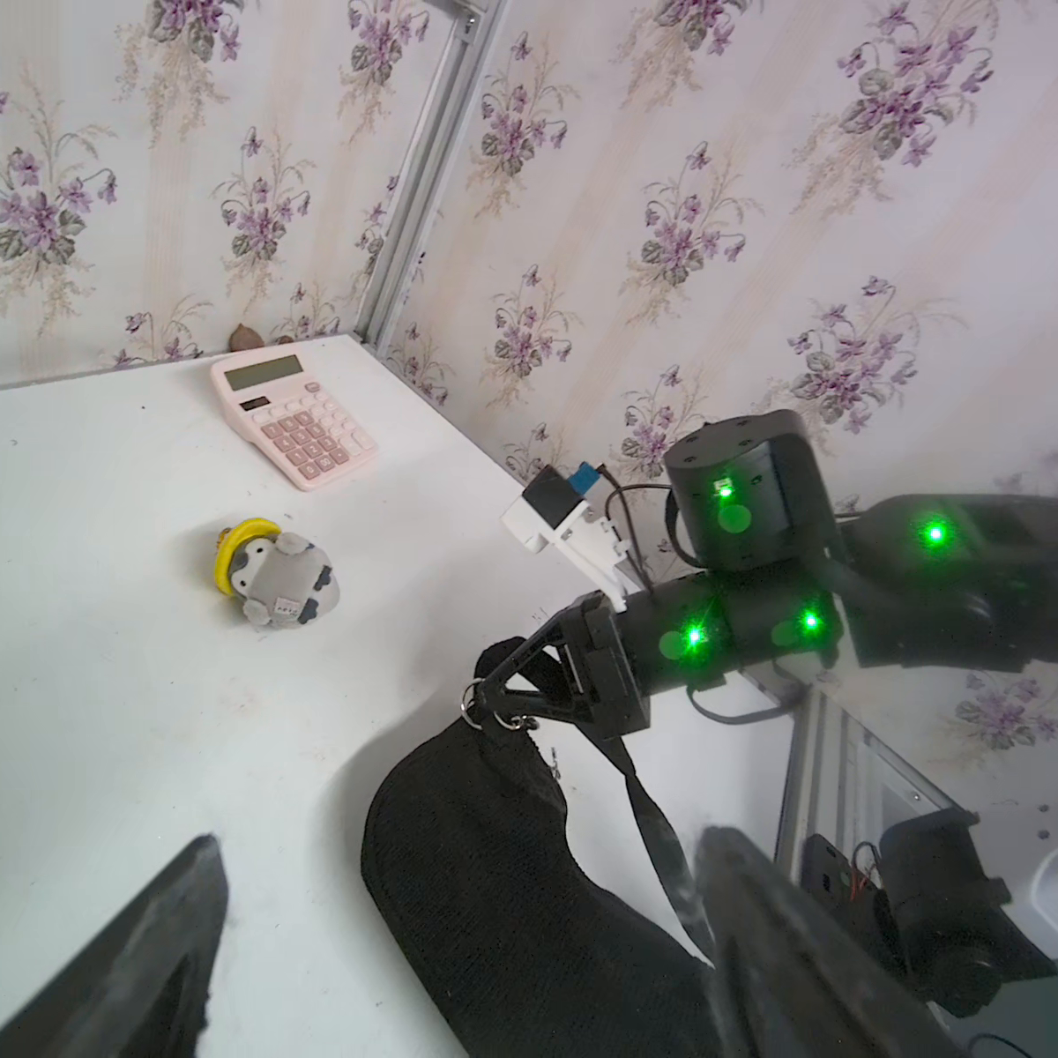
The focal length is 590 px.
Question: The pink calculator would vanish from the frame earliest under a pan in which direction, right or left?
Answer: right

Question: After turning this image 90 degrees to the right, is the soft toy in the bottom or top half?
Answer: top

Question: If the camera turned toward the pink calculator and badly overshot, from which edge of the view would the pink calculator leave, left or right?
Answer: right

